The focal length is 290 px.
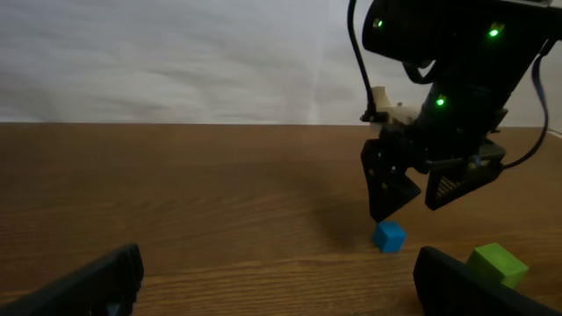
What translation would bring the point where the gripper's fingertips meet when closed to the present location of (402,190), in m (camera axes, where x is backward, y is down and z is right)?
(-0.161, -0.007, 0.116)

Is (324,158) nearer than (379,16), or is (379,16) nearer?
(379,16)

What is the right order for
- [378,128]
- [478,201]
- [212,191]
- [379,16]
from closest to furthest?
[379,16] < [378,128] < [212,191] < [478,201]

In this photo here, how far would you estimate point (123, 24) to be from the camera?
1.659 feet

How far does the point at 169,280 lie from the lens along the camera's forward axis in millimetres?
283

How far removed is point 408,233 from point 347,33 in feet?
1.387

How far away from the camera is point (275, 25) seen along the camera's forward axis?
1.832ft

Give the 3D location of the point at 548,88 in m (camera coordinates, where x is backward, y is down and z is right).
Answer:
(-0.797, -0.199, 0.773)

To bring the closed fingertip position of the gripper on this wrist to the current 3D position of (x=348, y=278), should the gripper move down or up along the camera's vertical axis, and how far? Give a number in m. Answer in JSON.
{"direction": "down", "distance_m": 0.095}

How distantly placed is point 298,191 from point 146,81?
376 mm

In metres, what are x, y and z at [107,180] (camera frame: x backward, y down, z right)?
(-0.416, 0.032, -0.245)

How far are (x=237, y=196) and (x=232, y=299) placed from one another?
166 millimetres

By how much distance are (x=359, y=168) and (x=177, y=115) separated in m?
0.391

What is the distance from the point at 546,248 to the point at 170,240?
1.621 ft

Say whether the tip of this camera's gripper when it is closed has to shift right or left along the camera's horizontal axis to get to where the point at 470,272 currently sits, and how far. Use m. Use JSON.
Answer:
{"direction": "right", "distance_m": 0.051}

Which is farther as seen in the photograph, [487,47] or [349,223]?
[349,223]

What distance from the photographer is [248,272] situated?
0.991 ft

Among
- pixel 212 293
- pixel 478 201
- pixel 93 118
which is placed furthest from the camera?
pixel 93 118

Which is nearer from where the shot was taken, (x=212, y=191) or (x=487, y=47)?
(x=487, y=47)

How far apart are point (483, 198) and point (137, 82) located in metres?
0.669

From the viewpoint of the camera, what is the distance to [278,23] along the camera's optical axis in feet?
1.834

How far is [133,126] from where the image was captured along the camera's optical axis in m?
0.579

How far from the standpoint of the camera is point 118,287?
0.282 ft

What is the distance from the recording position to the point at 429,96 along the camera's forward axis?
0.834 feet

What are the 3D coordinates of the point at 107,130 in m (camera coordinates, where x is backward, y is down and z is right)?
(-0.555, -0.056, -0.328)

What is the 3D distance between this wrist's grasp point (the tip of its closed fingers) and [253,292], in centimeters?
21.0

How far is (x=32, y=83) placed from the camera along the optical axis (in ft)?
1.709
